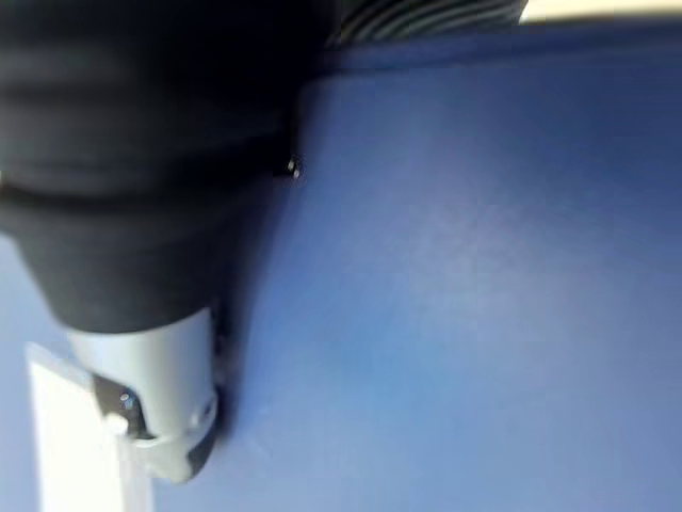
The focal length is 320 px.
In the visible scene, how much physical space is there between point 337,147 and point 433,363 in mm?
62

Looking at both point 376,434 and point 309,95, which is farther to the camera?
point 376,434

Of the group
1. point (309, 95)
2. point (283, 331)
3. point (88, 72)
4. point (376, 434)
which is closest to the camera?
point (88, 72)

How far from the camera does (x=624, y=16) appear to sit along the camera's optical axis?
78 mm

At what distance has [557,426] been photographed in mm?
100

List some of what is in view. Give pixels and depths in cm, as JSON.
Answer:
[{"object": "cover", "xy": [480, 267], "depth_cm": 9.5}]

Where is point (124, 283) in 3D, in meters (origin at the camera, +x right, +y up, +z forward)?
(-0.046, -0.003, 0.073)

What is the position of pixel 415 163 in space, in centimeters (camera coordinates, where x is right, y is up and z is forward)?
(2.3, 2.8, 8.8)

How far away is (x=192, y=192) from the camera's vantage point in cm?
6.9

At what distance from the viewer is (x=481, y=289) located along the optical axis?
0.09 metres

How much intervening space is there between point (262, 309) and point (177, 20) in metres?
0.07

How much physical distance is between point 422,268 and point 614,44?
0.08 metres

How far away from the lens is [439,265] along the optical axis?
9.2cm

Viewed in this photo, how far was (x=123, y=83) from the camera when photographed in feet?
0.22

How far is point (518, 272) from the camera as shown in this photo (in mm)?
92

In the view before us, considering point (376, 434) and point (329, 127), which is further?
point (376, 434)

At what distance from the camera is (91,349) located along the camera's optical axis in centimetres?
11.6

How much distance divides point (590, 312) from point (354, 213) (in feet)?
0.23
